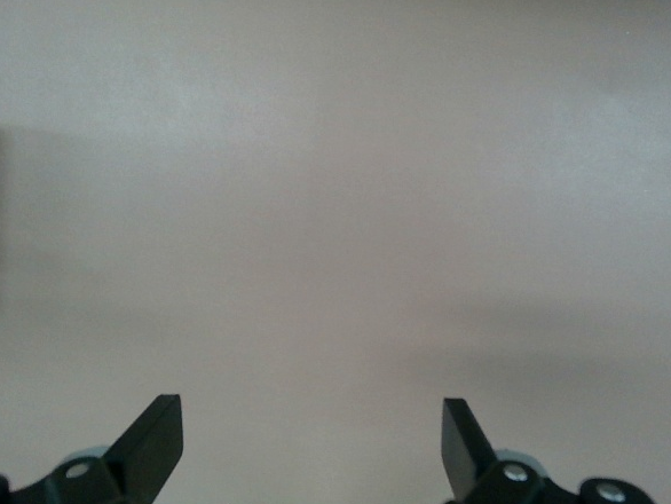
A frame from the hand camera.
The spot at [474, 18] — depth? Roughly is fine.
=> 514 mm
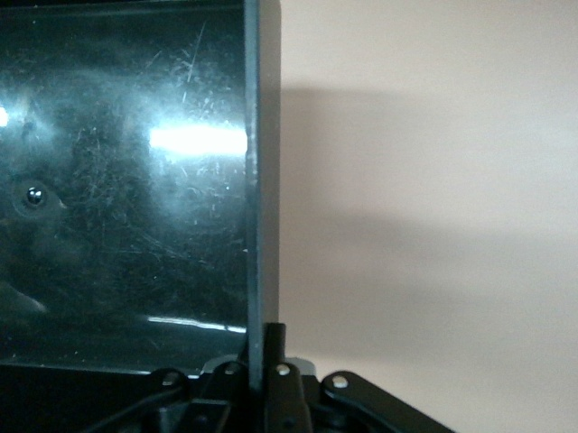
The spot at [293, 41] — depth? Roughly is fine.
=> 311 mm
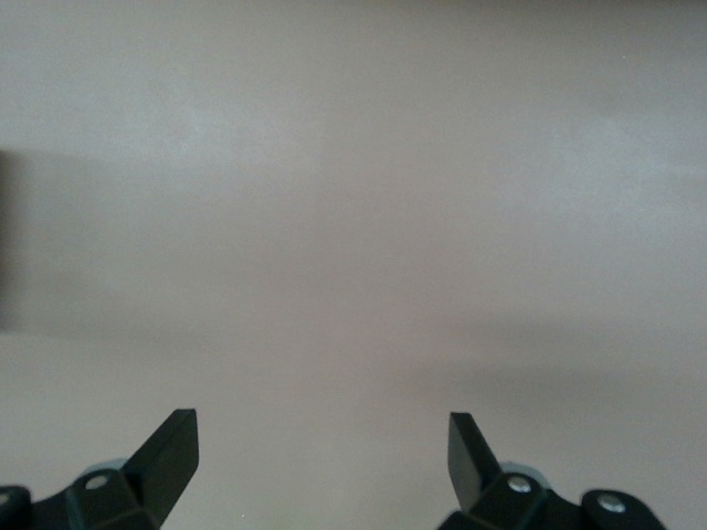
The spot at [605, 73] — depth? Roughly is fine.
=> 521 mm
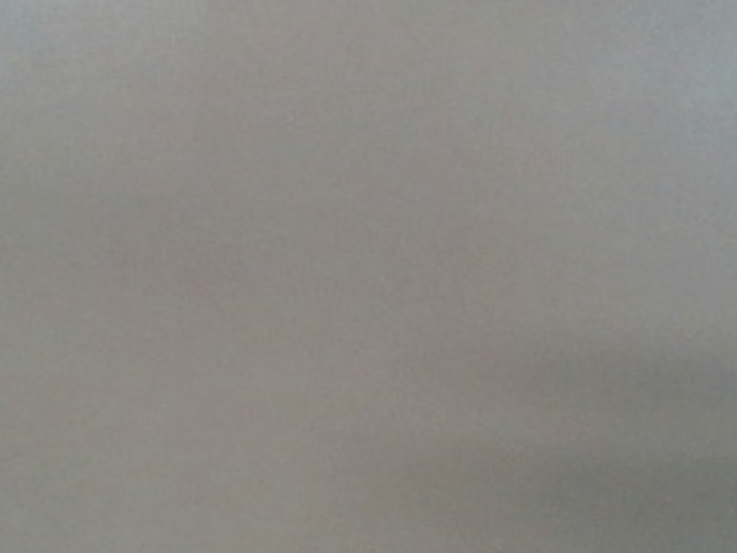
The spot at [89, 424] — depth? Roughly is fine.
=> 574 mm
